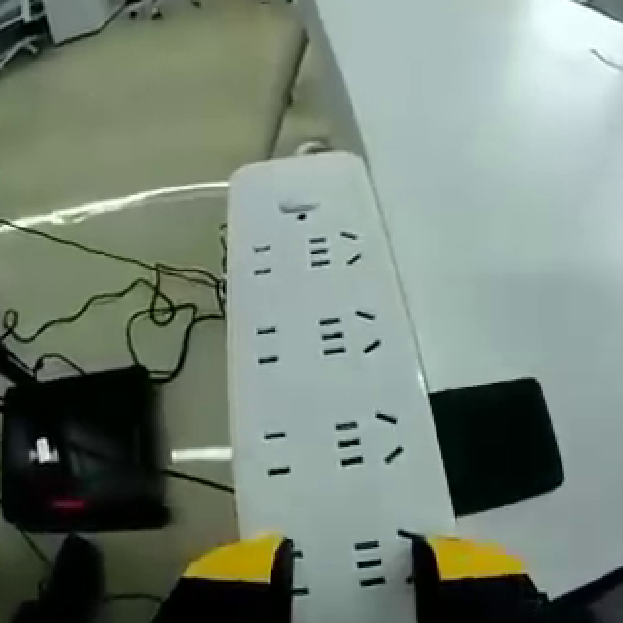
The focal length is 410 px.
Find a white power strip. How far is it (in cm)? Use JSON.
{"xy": [329, 395], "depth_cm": 14.5}
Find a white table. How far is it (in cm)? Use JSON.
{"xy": [612, 215], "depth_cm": 23.3}
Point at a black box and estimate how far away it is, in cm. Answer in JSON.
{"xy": [83, 450], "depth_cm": 77.2}
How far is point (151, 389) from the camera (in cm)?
92.4
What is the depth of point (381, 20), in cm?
35.1
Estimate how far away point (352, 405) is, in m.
0.14
